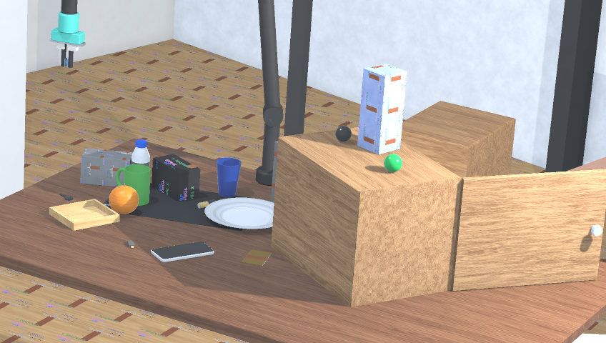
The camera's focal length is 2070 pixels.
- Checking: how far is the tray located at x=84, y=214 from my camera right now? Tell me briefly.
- Looks like 520 centimetres.
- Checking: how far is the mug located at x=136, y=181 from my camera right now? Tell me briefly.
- Looks like 526 centimetres.
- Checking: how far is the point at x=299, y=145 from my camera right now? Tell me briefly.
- Looks like 495 centimetres.
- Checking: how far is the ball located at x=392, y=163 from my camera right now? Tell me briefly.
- Looks like 479 centimetres.
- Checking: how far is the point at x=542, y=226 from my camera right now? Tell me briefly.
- Looks like 492 centimetres.
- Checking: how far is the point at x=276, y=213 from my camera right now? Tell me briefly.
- Looks like 505 centimetres.
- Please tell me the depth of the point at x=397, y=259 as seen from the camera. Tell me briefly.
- Depth: 480 centimetres.
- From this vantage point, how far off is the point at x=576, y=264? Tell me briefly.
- That's 499 centimetres.
